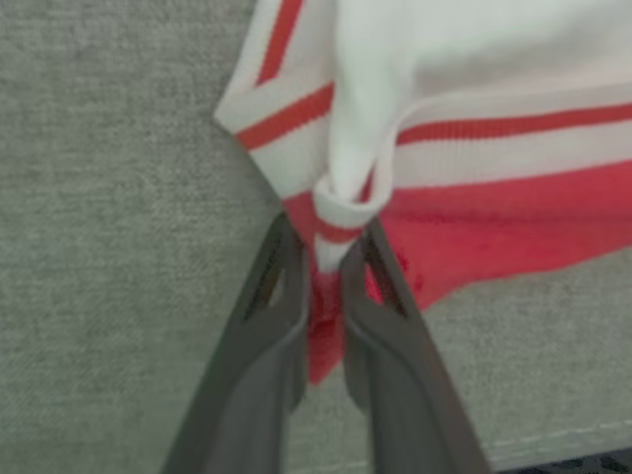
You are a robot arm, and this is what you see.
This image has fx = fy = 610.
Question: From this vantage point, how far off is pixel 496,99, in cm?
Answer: 10.4 cm.

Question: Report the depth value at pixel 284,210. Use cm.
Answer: 10.1 cm.

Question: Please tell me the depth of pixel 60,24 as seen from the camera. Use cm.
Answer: 9.1 cm.

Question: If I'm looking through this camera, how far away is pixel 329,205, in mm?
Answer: 91 mm.

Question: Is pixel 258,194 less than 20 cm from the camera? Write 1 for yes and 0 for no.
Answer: 1

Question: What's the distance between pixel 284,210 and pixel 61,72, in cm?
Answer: 4.2 cm.

